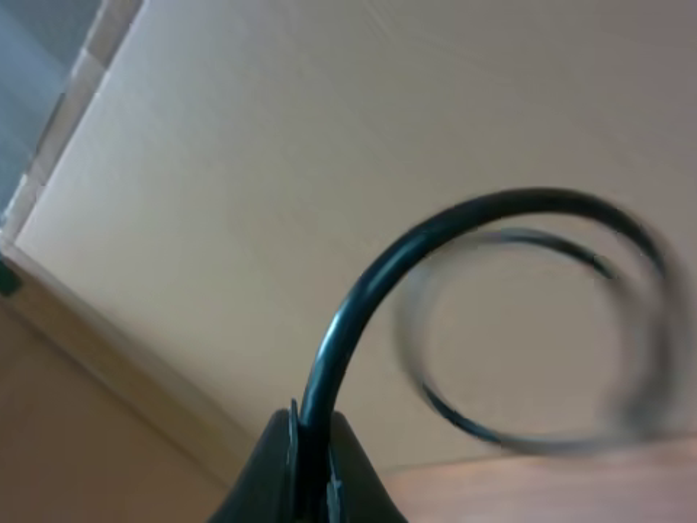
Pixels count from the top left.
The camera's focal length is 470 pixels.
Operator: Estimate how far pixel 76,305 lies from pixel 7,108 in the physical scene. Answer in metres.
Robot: 1.480 meters
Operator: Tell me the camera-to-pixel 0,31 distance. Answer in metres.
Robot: 1.545 meters
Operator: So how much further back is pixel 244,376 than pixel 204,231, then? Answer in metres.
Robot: 0.190 meters
